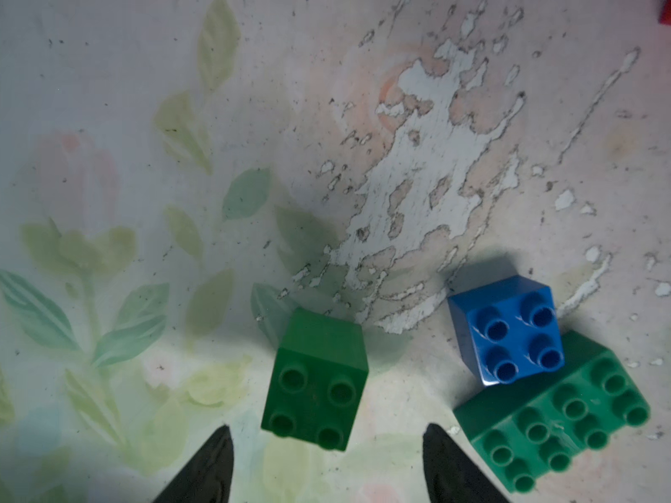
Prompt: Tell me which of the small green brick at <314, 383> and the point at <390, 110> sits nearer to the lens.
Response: The small green brick at <314, 383>

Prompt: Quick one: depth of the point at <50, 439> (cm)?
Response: 14.1 cm

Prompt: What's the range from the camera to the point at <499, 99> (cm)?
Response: 11.4 cm

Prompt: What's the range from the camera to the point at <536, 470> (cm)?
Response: 11.9 cm

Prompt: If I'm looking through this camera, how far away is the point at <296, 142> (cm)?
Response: 11.8 cm

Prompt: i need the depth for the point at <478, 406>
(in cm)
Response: 12.7 cm

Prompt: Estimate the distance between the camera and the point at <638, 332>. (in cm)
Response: 12.7 cm

